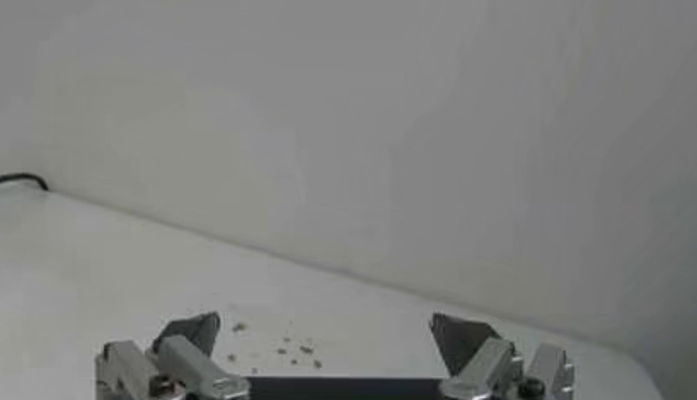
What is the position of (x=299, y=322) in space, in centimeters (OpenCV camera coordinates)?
(-4.2, 10.1, 46.5)

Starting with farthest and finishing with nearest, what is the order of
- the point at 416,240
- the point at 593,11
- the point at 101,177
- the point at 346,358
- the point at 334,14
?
the point at 101,177, the point at 416,240, the point at 334,14, the point at 593,11, the point at 346,358

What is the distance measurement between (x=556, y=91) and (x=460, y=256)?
172mm

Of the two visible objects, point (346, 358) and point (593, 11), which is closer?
point (346, 358)

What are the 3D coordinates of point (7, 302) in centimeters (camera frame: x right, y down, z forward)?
(-25.1, 7.5, 39.4)

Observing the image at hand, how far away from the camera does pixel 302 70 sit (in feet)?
1.744

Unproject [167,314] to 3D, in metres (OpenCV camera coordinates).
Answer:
(-0.141, 0.089, 0.430)

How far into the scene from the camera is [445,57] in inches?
19.85

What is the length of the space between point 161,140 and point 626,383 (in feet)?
1.601

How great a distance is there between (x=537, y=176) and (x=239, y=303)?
0.286 m

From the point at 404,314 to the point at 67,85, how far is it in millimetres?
424

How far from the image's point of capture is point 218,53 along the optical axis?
0.543 meters

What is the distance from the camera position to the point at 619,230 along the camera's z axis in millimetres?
518

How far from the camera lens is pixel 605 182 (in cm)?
50.9

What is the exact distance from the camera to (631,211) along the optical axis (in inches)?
20.16

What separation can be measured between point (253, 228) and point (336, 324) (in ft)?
0.520

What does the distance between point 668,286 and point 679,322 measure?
36mm

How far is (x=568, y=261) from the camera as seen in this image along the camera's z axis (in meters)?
0.534

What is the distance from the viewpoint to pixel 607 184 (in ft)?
1.671

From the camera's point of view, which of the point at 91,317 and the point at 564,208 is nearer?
the point at 91,317

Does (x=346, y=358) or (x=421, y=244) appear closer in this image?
(x=346, y=358)

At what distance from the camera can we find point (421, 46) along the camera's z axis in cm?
50.6

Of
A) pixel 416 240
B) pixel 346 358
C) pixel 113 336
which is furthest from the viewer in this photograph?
pixel 416 240
